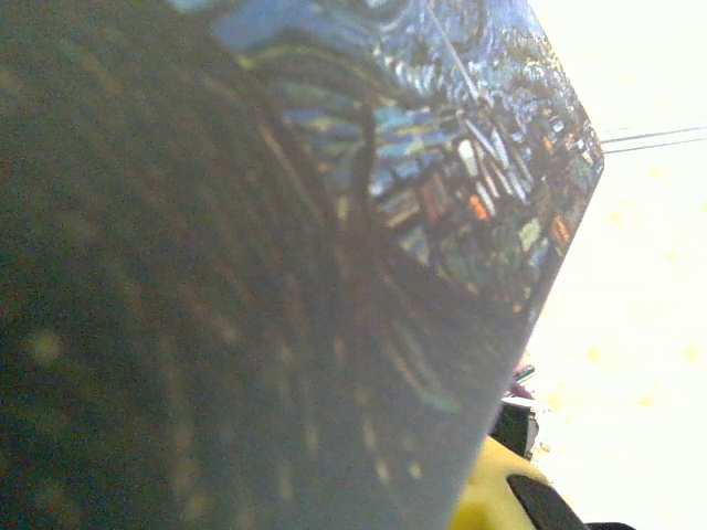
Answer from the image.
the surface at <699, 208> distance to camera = 25.9 inches
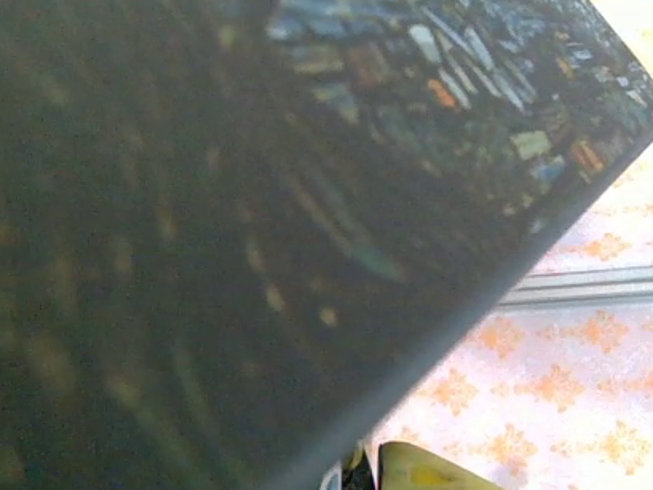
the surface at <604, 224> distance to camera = 27.9 inches
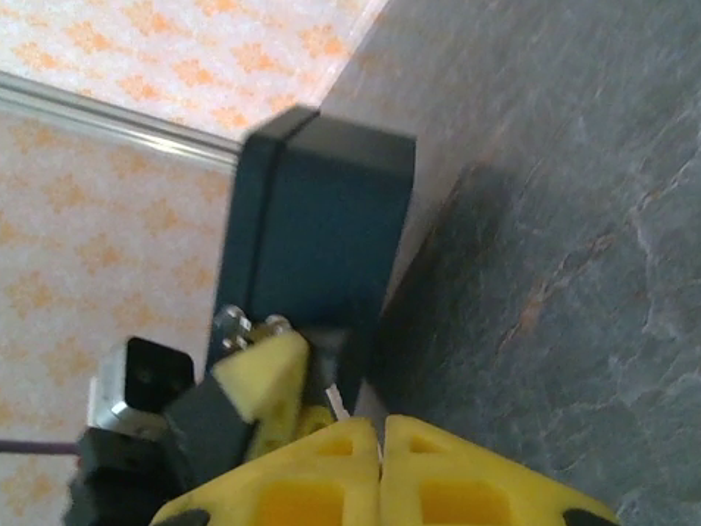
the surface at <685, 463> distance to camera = 6.3 inches
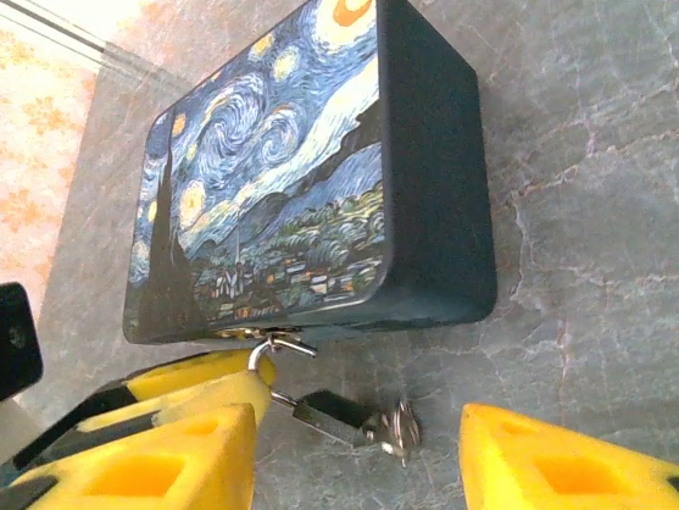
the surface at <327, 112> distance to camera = 6.4 inches
